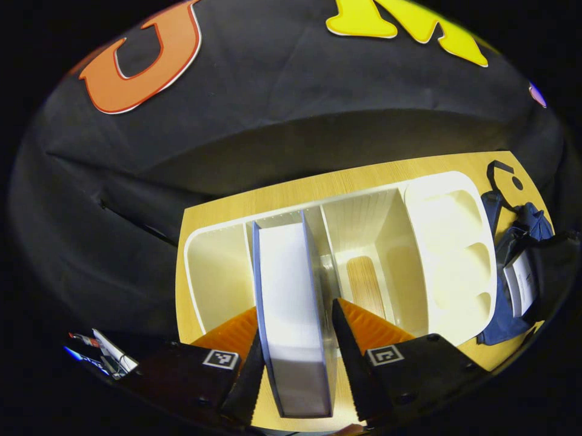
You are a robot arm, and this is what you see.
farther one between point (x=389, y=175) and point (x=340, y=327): point (x=389, y=175)
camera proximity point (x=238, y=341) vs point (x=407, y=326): point (x=238, y=341)
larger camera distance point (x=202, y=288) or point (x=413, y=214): point (x=202, y=288)
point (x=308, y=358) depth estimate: 9.2 cm
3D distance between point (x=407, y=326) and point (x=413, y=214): 17.7 cm
